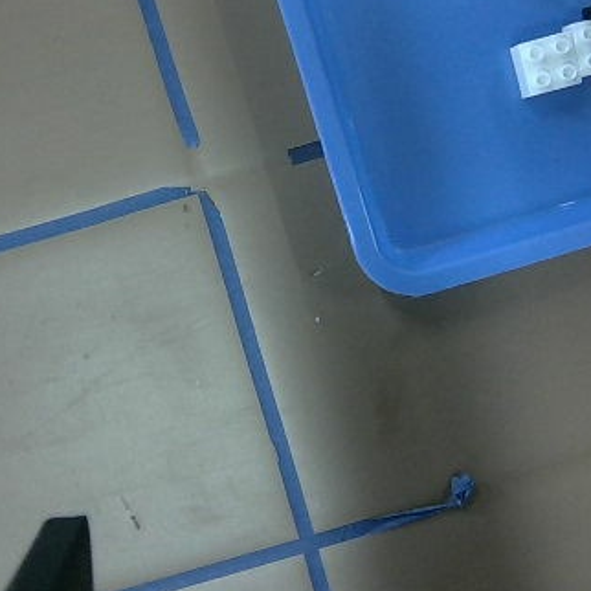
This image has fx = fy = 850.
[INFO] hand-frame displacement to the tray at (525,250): Right by 128 mm; up by 1 mm; forward by 348 mm.
